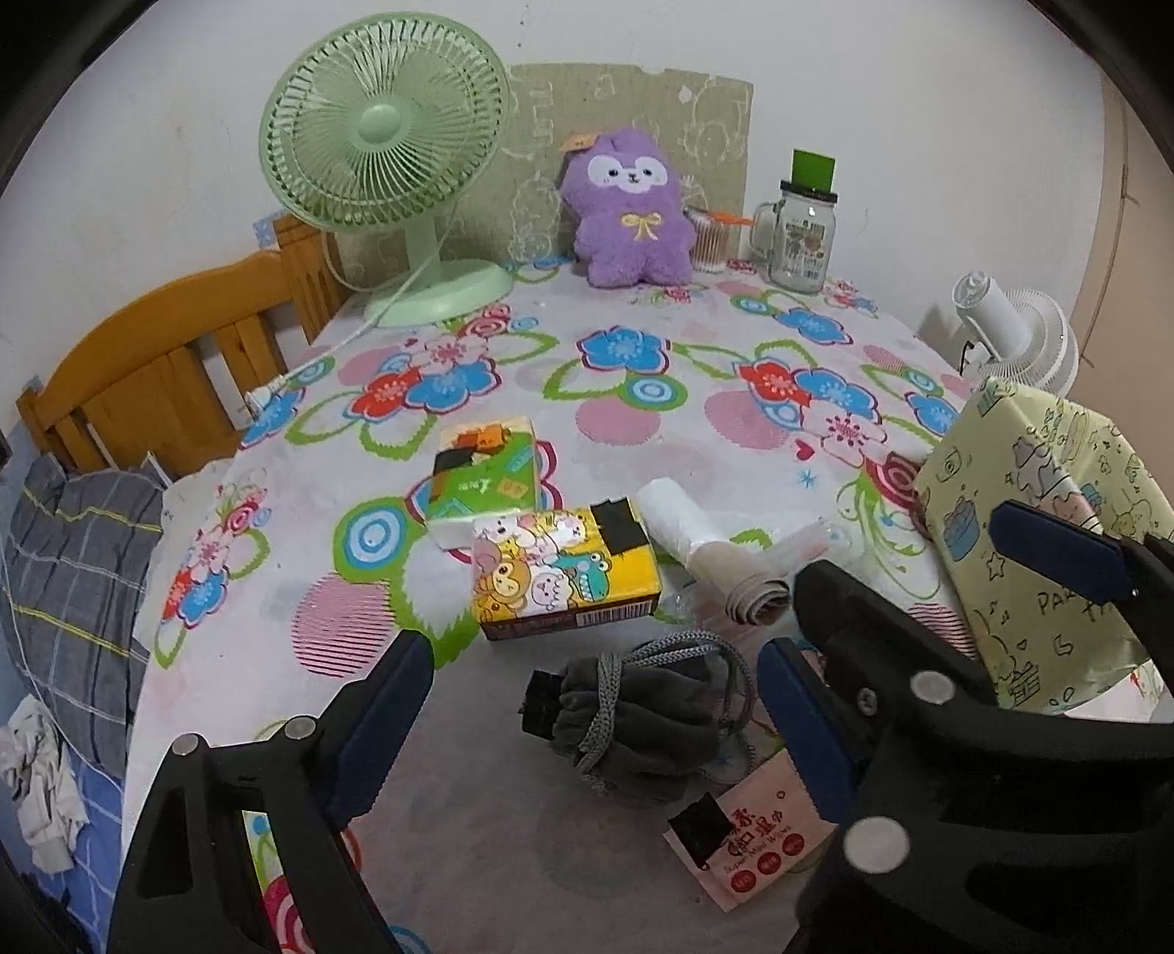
Let me know the length of the yellow cartoon tissue pack @ <548, 571>. Report lengths in centimetres.
7.3 cm

So how far is the dark grey drawstring pouch @ <646, 720> from the yellow cartoon tissue pack @ <548, 571>, in centimetres?
7.2 cm

From this vantage point, how far off is the dark grey drawstring pouch, in centimetres?
12.6 cm

